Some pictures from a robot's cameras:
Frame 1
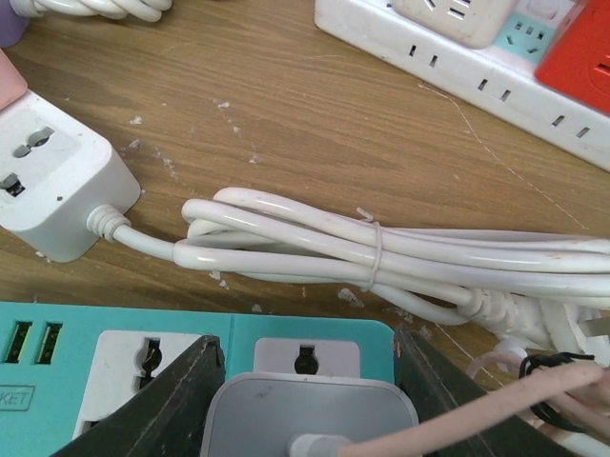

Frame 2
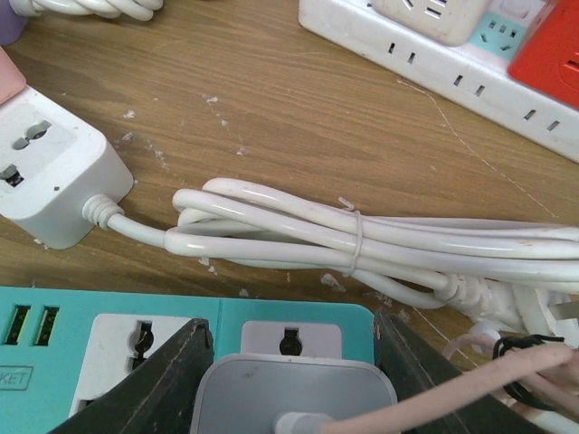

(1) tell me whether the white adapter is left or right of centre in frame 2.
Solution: left
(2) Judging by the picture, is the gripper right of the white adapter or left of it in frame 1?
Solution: right
